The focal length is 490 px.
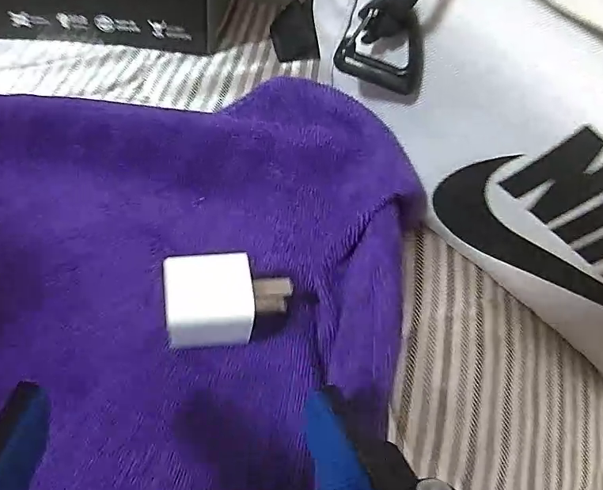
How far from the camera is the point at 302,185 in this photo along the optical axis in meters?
0.198

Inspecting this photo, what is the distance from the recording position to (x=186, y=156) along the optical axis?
0.647 ft

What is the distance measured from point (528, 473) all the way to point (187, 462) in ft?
0.451

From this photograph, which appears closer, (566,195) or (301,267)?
(566,195)

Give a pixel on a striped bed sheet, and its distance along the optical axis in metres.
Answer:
(524, 402), 0.188 metres

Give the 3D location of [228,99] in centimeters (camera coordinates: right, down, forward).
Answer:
(-3.8, -8.2, 26.2)

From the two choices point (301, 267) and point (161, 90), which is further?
point (161, 90)

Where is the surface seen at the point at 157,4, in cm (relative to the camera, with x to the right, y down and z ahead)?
(-7.6, -14.1, 24.9)

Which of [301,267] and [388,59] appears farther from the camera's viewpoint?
[301,267]

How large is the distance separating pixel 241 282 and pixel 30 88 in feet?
0.643

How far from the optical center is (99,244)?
18.8 centimetres

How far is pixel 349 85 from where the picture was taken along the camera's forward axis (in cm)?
19.4

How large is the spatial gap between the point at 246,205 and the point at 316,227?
31 millimetres

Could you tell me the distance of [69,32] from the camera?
26.5 centimetres

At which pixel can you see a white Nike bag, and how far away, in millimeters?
(563,85), 142 millimeters

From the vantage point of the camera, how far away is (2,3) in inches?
9.62

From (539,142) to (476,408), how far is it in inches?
4.10

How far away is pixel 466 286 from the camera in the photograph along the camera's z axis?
214 millimetres

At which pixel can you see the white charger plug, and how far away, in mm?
(207,301), 154 mm

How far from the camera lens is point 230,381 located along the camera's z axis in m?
0.167
